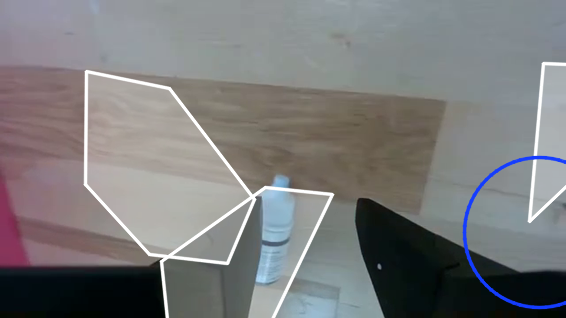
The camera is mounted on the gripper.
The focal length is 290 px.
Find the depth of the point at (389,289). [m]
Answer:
0.081
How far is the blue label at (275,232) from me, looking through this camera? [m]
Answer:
0.118
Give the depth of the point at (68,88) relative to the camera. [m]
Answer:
0.138
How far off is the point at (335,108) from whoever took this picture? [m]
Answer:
0.111
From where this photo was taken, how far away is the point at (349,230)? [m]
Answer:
0.126
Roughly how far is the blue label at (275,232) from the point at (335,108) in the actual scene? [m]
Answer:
0.055
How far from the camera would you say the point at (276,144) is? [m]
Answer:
0.122
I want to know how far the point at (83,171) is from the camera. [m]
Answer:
0.152
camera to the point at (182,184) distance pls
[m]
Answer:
0.139
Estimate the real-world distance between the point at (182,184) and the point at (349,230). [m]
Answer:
0.081
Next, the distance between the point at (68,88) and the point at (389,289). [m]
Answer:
0.162
